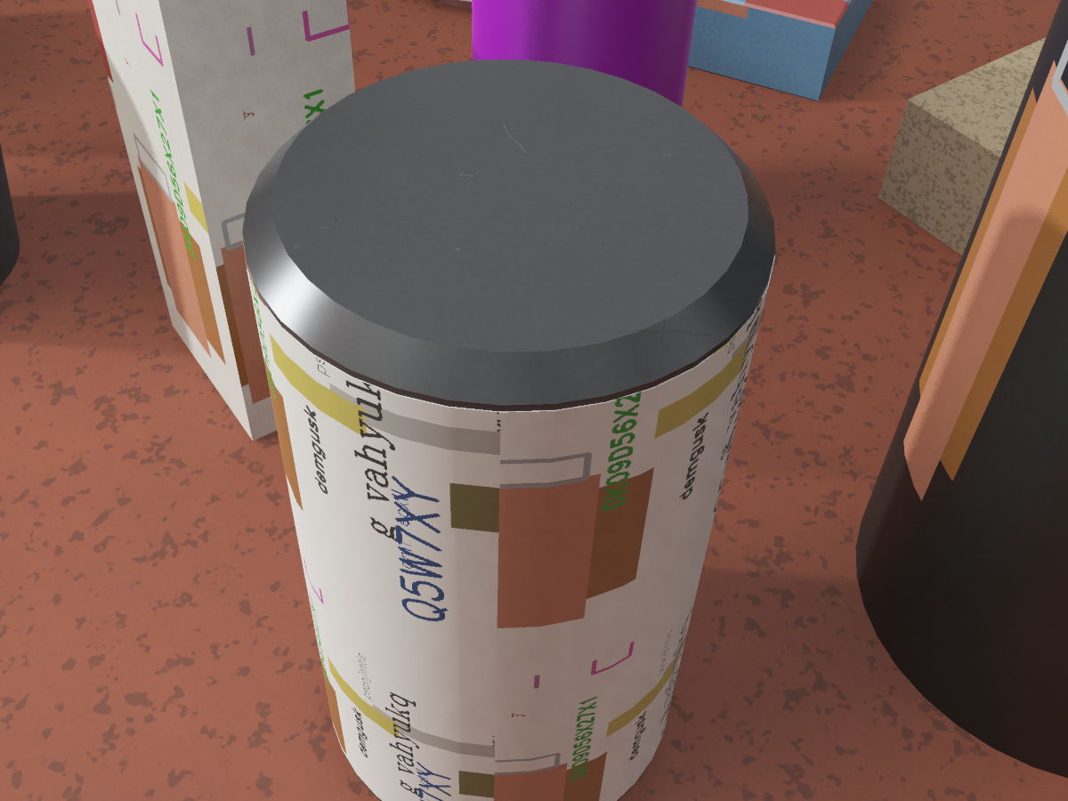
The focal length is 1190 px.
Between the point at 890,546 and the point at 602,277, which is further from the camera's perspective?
the point at 890,546

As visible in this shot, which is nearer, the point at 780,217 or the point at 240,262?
the point at 240,262

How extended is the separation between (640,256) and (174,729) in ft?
0.473

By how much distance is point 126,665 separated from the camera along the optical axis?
0.774 feet

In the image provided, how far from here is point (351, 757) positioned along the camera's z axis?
21.5 centimetres

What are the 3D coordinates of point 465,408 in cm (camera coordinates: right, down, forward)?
(-0.7, 0.1, 12.7)

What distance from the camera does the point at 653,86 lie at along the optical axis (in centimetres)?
27.6

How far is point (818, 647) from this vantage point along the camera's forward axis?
0.244 meters

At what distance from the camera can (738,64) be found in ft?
1.261

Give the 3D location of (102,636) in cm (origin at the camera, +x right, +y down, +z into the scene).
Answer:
(-8.7, 4.8, 24.0)

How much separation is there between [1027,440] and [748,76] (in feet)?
0.749

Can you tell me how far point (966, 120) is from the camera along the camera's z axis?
12.41 inches

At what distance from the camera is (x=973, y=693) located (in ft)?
0.736

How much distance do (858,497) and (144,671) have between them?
158mm

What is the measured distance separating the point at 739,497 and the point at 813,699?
0.168ft

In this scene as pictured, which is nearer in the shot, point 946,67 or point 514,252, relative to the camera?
point 514,252

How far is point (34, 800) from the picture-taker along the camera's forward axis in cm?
21.6
